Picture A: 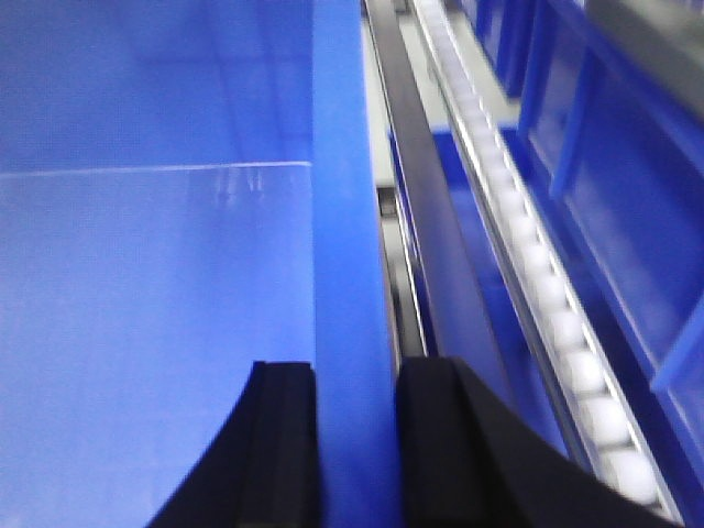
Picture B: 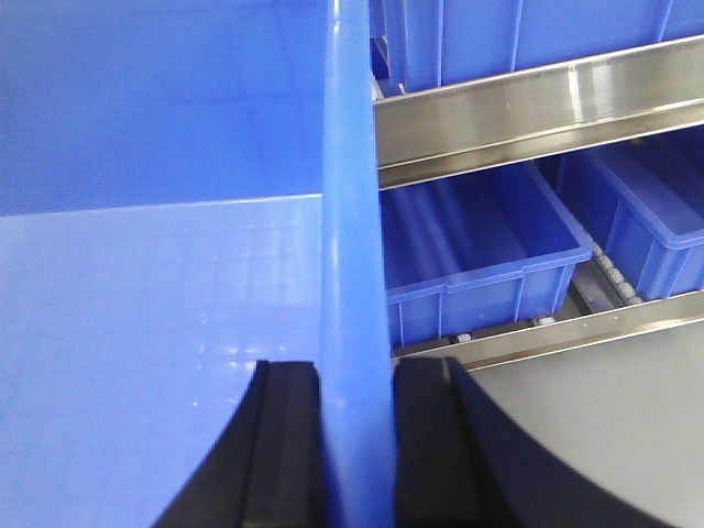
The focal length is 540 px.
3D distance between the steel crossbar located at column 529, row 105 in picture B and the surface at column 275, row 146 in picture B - 11.7 inches
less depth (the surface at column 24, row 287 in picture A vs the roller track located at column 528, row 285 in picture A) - the surface at column 24, row 287 in picture A
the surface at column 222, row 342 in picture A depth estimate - 10.6 inches
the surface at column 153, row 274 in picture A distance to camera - 11.5 inches
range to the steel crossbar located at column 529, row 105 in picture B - 20.0 inches
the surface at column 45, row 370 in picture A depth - 10.8 inches
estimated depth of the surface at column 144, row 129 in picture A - 11.7 inches
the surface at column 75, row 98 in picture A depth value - 10.8 inches
